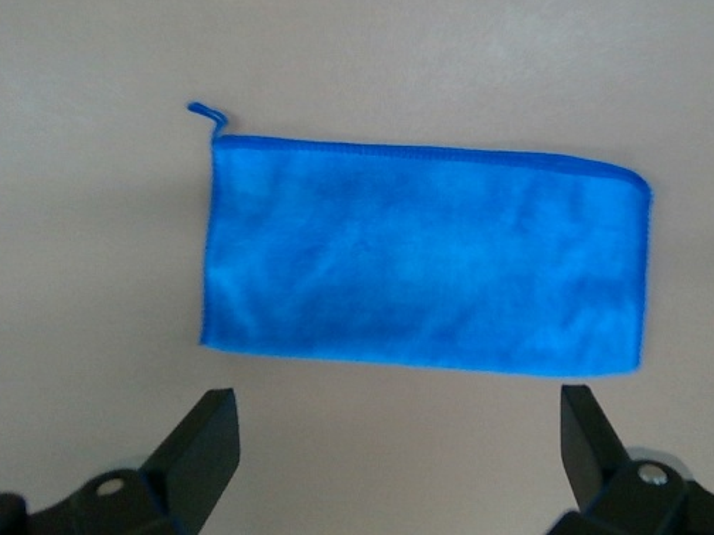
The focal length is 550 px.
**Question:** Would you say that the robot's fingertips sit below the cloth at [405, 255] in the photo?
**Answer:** Yes.

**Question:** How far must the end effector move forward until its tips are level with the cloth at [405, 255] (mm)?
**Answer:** 202 millimeters.

